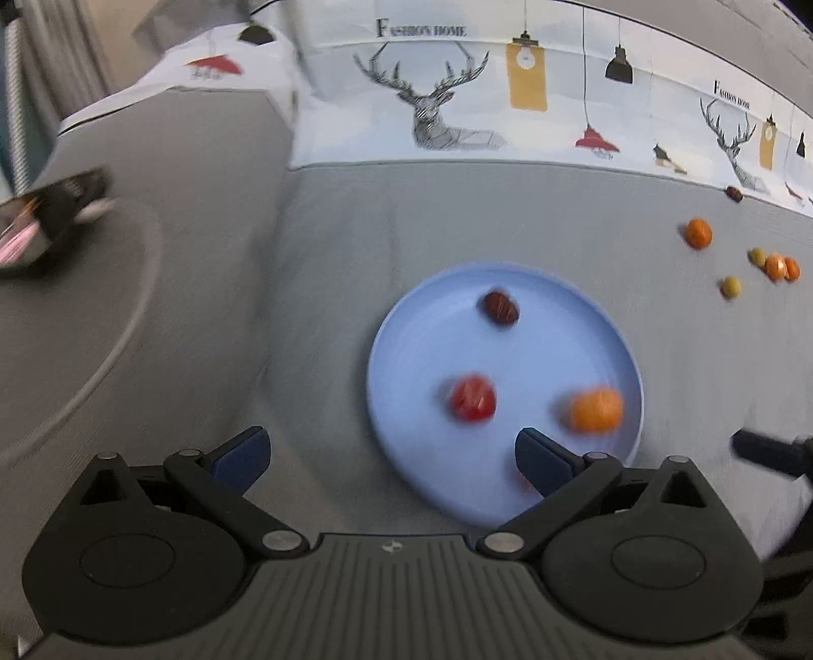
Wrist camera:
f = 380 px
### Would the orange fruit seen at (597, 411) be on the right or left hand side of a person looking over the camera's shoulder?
Right

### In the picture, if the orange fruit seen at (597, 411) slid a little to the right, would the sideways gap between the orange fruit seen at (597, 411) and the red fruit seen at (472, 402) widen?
Yes

